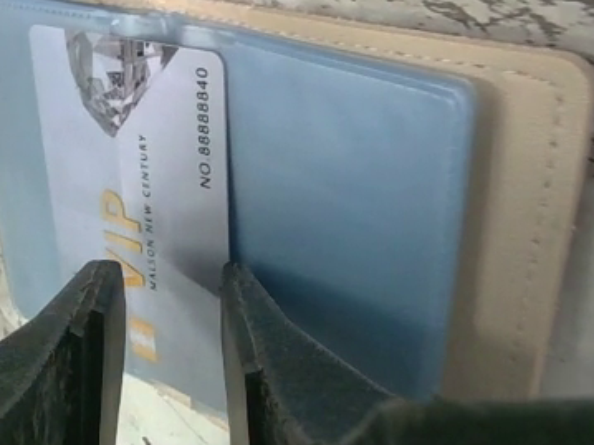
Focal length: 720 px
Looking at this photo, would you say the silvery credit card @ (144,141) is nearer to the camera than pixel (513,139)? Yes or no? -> no
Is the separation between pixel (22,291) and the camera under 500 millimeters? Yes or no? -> yes
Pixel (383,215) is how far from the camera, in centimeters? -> roughly 12.0 centimeters
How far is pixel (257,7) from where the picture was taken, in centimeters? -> roughly 12.9 centimeters
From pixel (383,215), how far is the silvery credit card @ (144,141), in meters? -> roughly 0.055 meters
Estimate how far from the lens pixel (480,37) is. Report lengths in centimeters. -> roughly 10.7 centimeters
